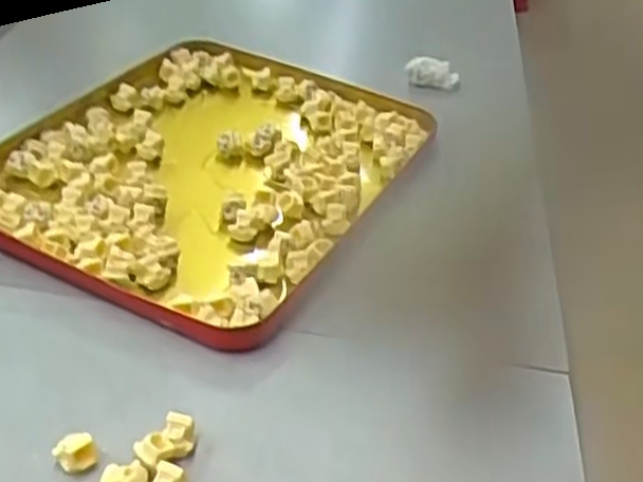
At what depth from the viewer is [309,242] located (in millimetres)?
438

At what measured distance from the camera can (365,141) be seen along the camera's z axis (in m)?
0.546

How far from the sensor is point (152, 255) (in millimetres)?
420

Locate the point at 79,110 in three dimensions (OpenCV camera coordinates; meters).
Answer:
(-0.150, -0.081, 0.524)

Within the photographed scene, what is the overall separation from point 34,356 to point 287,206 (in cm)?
16.0

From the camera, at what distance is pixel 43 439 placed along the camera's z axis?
1.118 feet

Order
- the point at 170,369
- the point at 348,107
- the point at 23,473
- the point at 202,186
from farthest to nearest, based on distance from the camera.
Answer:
the point at 348,107 > the point at 202,186 > the point at 170,369 > the point at 23,473

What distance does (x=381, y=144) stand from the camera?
53.8 cm

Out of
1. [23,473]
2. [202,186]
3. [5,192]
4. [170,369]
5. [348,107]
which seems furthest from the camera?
[348,107]

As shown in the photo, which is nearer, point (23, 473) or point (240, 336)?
point (23, 473)

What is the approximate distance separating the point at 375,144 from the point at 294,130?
0.066m

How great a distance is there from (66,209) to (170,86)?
6.43 inches

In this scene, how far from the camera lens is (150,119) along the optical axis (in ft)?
1.751

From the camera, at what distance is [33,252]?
0.410 m

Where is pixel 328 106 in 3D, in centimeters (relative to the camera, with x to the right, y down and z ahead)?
(0.5, -9.0, 56.2)

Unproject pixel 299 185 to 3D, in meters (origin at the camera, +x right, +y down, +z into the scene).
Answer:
(-0.012, -0.032, 0.483)

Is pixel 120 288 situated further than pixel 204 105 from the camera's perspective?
No

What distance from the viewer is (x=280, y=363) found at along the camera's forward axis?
38.8 cm

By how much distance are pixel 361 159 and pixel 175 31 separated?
2.631 ft

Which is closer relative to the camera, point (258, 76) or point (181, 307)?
point (181, 307)

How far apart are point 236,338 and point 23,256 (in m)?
0.117

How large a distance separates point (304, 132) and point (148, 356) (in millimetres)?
232

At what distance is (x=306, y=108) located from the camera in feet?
1.866
